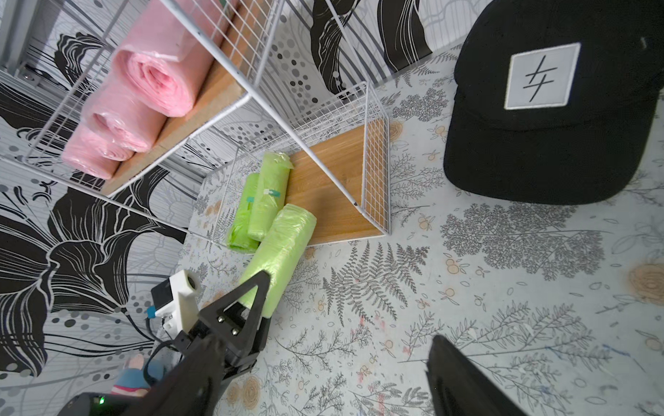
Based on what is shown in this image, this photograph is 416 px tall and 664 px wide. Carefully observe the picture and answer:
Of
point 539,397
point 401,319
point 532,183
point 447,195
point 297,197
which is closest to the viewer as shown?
point 539,397

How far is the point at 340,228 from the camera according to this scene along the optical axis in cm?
37.0

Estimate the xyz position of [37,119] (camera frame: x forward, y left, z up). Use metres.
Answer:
(0.505, 0.636, 0.178)

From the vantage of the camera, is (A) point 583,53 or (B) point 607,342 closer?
(B) point 607,342

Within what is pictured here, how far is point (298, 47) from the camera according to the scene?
0.45 metres

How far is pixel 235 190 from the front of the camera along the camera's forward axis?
23.82 inches

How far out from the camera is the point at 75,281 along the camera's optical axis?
1.662ft

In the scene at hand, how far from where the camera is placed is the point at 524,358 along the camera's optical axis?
0.725 feet

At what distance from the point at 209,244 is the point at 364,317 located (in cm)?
43.0

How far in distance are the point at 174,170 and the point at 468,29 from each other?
2.610 ft

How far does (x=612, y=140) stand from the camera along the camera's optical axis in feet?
0.77

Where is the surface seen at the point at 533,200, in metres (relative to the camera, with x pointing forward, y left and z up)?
(0.246, -0.198, 0.007)

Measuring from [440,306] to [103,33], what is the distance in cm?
68.9

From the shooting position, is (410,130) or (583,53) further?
(410,130)

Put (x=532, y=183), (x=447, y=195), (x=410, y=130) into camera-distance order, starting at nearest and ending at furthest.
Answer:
(x=532, y=183), (x=447, y=195), (x=410, y=130)

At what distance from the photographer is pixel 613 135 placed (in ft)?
0.77

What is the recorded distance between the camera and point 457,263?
0.910ft

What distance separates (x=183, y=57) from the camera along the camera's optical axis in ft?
0.51

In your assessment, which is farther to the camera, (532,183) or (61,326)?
(61,326)

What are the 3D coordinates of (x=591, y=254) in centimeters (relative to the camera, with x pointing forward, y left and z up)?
(22.4, -23.1, -3.9)

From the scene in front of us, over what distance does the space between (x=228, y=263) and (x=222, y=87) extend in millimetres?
425

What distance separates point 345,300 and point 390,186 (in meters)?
0.17
